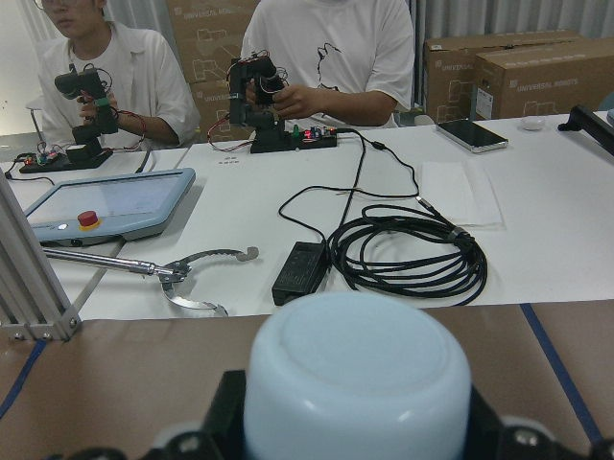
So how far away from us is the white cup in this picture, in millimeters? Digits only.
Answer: 108
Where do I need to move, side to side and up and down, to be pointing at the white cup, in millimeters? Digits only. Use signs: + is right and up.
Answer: (+0, +27)
